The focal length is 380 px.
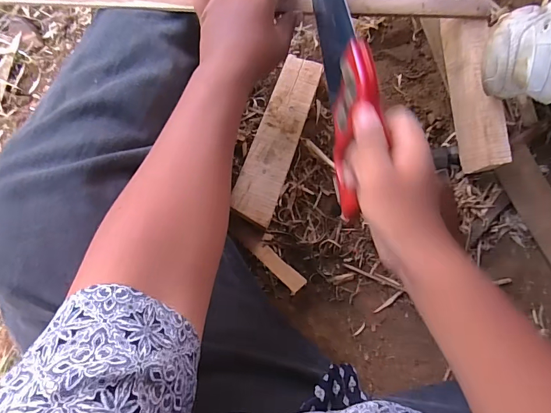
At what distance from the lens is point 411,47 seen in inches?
21.64

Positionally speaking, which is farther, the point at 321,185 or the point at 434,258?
the point at 321,185

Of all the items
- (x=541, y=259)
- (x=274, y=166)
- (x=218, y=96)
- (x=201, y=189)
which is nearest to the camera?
(x=201, y=189)

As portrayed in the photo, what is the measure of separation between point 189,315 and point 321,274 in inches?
11.17

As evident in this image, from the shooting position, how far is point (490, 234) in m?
0.539

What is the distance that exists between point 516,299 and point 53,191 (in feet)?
1.935

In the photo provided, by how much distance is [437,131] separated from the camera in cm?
53.3

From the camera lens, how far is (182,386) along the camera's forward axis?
0.674ft

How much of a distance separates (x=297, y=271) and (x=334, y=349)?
0.121m

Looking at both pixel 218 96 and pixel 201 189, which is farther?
pixel 218 96

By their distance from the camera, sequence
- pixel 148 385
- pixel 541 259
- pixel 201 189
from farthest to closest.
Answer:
pixel 541 259 → pixel 201 189 → pixel 148 385

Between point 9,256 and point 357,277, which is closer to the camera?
point 9,256

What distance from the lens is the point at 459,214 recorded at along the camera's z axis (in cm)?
52.5

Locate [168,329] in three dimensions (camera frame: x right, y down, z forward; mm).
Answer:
(-64, 74, 224)

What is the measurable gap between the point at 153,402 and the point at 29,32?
0.614 meters

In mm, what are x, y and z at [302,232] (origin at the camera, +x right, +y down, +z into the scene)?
(35, 35, 502)

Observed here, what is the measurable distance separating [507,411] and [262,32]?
0.362 meters

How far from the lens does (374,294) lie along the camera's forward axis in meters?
0.512

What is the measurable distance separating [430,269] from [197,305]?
0.547 ft

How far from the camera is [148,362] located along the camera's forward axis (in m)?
0.191

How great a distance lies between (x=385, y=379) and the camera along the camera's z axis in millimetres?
504

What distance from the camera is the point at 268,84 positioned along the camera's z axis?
52.7 centimetres

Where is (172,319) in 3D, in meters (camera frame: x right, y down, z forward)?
(-0.064, 0.070, 0.233)
